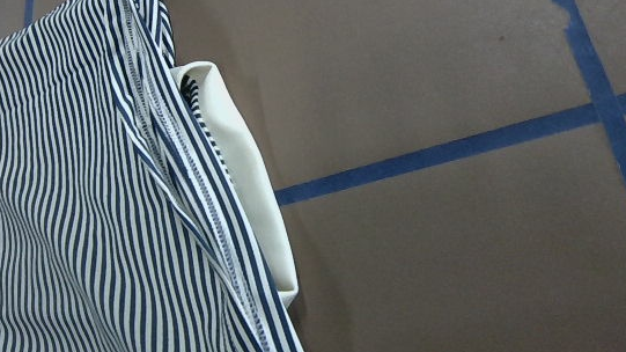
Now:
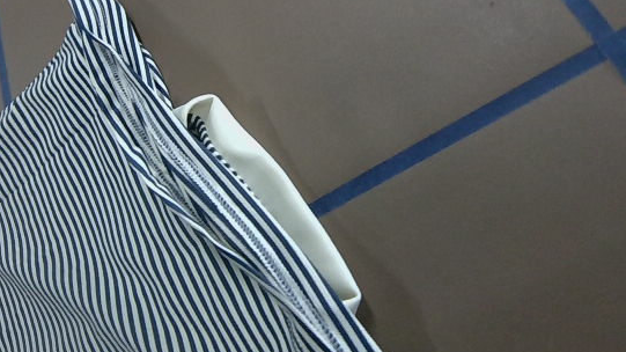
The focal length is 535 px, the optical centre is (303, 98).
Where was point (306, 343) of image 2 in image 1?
[232, 322]
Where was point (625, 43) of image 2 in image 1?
[622, 109]
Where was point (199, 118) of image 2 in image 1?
[195, 82]
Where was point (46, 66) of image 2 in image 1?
out of view
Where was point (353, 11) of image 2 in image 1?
[366, 13]
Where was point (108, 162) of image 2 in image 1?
[102, 103]
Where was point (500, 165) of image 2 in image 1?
[465, 199]
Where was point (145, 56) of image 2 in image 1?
[160, 9]
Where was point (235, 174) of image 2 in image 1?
[213, 144]
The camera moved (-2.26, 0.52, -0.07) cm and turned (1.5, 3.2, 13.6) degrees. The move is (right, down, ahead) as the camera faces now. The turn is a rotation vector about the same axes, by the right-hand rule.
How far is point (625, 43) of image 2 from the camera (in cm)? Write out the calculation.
Match in image 1: (622, 109)
Lens distortion: small
Corrected for the turn = (622, 109) rotated by (-1.5, -3.2, -13.6) degrees = (578, 53)
Shift in x = 578 - 625 = -47 px
Pixels from centre = 578 - 303 = 275 px
Depth = (focal length * move right - pixels from centre * move ahead) / shift = (535 * (-2.26) - 275 * (-0.07)) / (-47) = (-1209.1 - (-19.25)) / (-47) = -1189.85 / (-47) = 25.3 cm
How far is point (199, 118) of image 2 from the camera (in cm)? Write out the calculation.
Match in image 1: (195, 82)
Lens distortion: small
Corrected for the turn = (195, 82) rotated by (-1.5, -3.2, -13.6) degrees = (165, 126)
Shift in x = 165 - 199 = -34 px
Pixels from centre = 165 - 303 = -138 px
Depth = (focal length * move right - pixels from centre * move ahead) / shift = (535 * (-2.26) - (-138) * (-0.07)) / (-34) = (-1209.1 - 9.66) / (-34) = -1218.76 / (-34) = 35.8 cm
